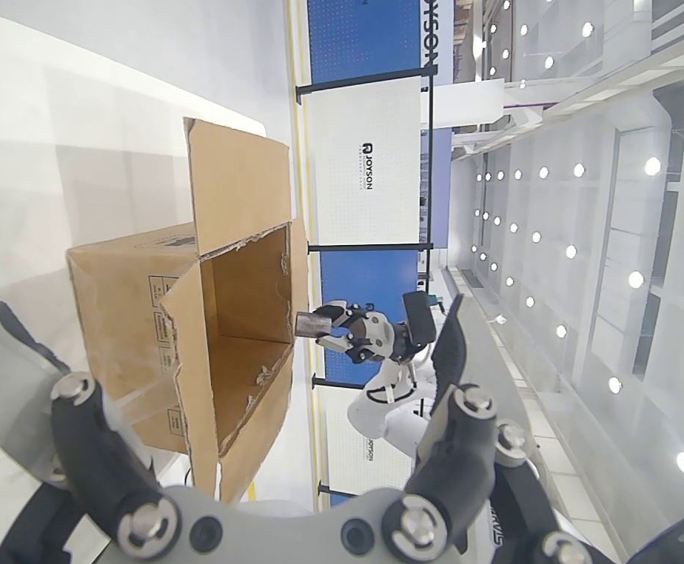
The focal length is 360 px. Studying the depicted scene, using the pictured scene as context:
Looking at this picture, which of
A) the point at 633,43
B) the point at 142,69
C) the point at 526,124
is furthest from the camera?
the point at 526,124

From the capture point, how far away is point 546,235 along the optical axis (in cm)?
657.5

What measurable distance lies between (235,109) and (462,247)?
6.315 metres

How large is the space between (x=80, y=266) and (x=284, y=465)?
3.217 m

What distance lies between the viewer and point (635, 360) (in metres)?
4.938

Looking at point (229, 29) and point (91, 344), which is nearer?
point (91, 344)

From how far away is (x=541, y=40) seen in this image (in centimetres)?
567.1

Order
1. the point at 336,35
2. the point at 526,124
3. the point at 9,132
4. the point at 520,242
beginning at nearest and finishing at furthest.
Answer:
the point at 9,132
the point at 336,35
the point at 526,124
the point at 520,242

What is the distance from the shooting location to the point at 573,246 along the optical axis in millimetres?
5938

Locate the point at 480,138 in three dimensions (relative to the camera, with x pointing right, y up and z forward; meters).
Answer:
(2.283, 2.382, 6.221)

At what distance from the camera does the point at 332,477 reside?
162.72 inches

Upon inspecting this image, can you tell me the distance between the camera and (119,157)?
39.7 centimetres

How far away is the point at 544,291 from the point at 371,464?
453.4cm

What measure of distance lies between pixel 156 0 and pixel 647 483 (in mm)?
6653

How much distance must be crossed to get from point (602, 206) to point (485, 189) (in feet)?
7.126

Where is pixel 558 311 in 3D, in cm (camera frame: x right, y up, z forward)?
(353.1, -49.2, 630.4)

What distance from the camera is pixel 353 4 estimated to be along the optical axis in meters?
2.915

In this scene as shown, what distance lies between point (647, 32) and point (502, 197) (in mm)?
3425

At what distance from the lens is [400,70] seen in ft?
9.757

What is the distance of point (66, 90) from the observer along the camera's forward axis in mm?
319

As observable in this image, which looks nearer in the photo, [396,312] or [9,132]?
[9,132]

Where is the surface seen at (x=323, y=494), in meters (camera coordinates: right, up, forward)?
(-0.214, -2.540, 4.188)

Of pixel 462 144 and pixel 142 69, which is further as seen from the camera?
pixel 462 144
